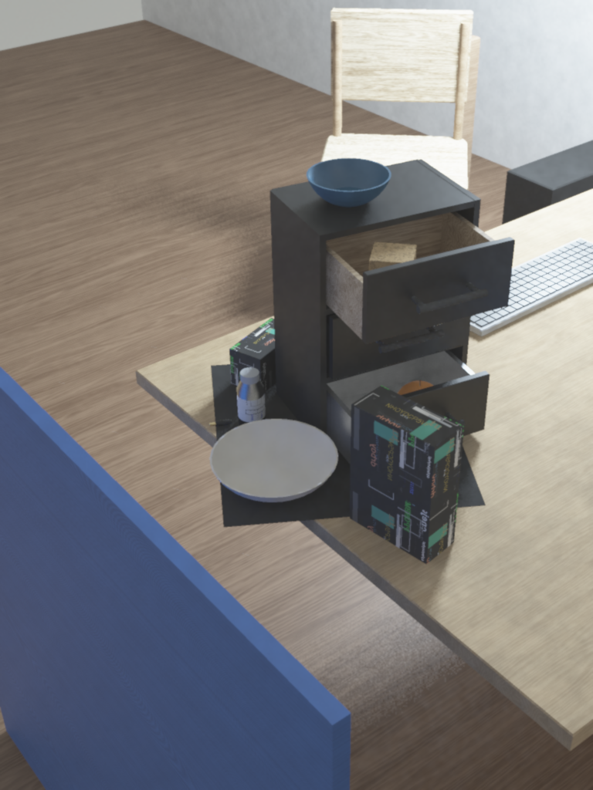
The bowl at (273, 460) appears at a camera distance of 5.6ft.
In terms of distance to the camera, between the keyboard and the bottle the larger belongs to the keyboard.
